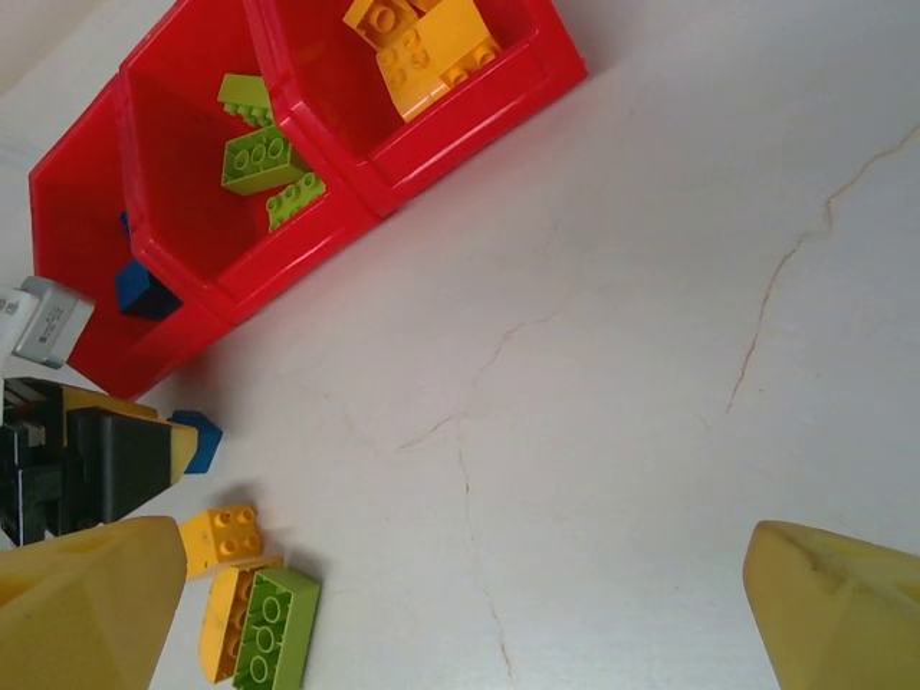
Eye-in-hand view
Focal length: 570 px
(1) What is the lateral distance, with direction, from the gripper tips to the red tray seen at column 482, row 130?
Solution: Right 0.8cm.
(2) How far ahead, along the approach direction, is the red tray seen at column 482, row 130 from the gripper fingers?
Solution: ~21.1cm.
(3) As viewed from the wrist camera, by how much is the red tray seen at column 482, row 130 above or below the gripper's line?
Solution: Up 4.4cm.
